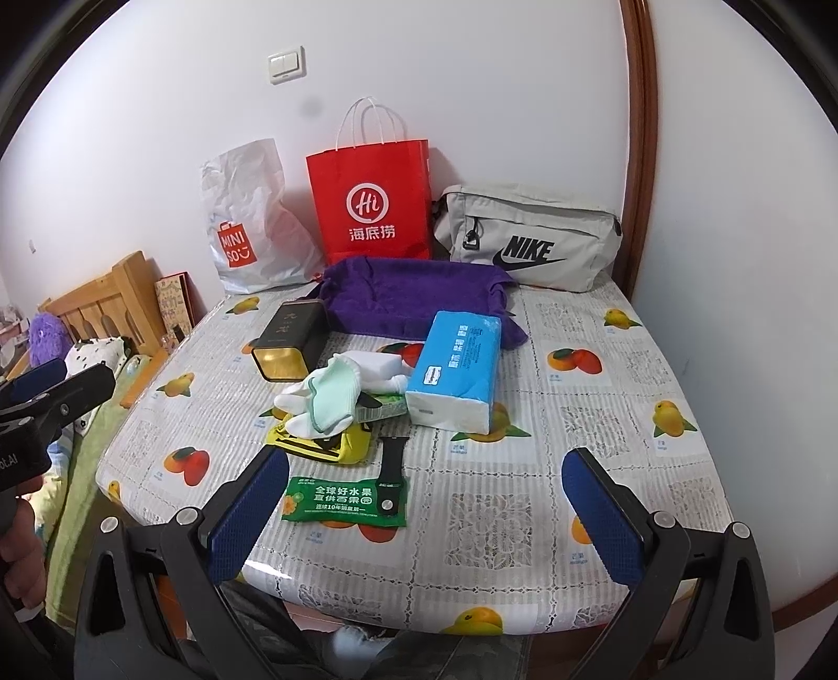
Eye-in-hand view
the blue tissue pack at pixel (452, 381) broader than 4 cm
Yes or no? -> yes
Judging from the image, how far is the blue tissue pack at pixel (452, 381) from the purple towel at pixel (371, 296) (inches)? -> The distance is about 12.0 in.
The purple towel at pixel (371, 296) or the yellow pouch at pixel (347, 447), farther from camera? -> My answer is the purple towel.
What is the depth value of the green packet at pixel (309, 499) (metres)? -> Somewhere near 0.285 m.
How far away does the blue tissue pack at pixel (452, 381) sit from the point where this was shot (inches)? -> Around 13.2 in.
